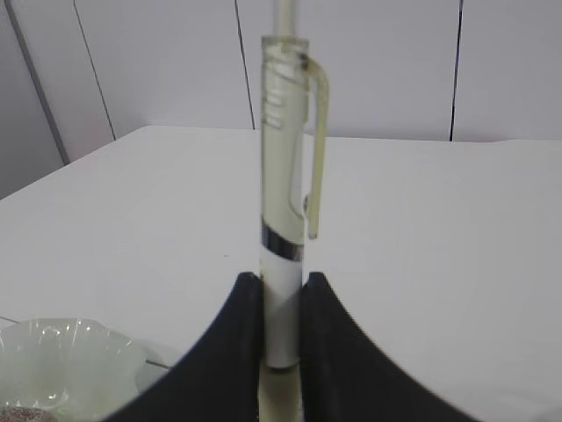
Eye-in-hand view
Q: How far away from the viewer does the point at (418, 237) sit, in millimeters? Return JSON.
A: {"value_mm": 510}
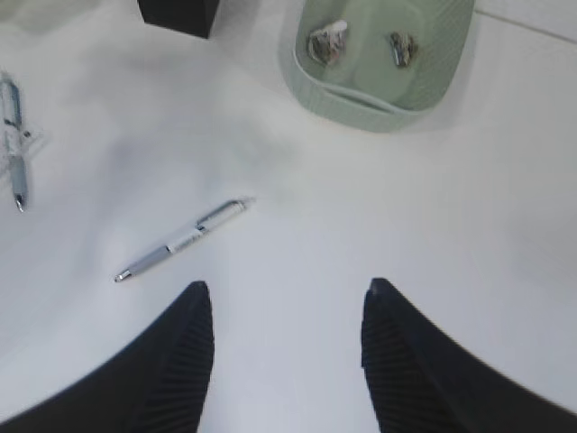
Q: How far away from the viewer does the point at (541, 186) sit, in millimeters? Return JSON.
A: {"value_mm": 486}
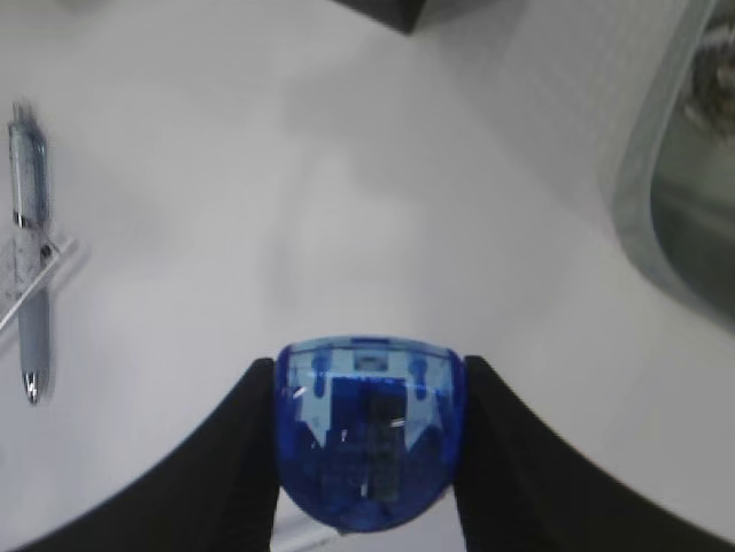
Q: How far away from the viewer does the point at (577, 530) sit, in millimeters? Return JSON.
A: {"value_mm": 62}
